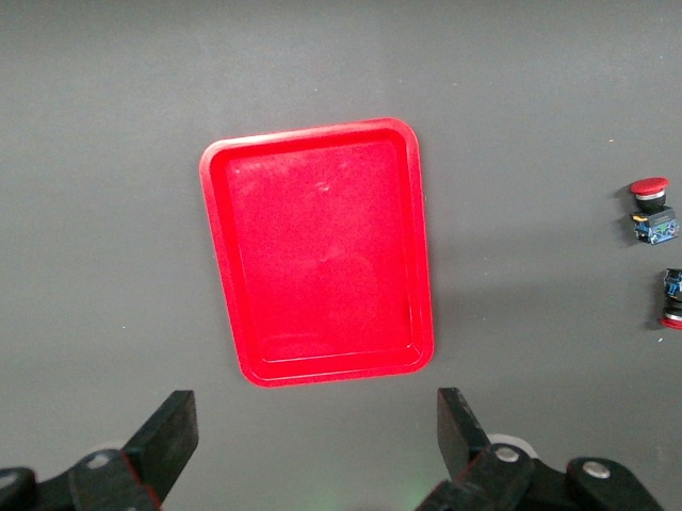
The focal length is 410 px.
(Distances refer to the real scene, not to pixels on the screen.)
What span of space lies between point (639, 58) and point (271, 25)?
1.434ft

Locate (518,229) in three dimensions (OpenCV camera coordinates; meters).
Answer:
(0.227, -0.040, 0.537)

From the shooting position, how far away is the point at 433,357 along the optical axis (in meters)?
0.583

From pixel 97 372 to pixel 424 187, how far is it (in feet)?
1.748

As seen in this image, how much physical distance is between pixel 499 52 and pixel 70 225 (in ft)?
1.919

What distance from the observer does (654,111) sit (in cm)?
49.9

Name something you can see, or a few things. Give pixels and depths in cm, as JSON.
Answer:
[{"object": "red tray", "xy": [320, 250], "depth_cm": 54.7}, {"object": "red buttons", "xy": [651, 208], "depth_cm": 50.5}]

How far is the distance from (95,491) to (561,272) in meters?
0.576

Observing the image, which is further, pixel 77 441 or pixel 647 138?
pixel 77 441

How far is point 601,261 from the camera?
0.547 meters

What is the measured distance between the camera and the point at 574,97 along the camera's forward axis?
1.629ft

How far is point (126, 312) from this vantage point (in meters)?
0.574

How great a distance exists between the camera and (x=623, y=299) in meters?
0.559

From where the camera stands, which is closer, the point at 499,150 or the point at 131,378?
the point at 499,150

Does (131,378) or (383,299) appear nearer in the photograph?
(383,299)

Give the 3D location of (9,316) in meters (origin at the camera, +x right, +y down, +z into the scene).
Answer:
(-0.473, 0.080, 0.577)

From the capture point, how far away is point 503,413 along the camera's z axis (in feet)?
1.981

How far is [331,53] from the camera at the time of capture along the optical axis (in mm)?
489
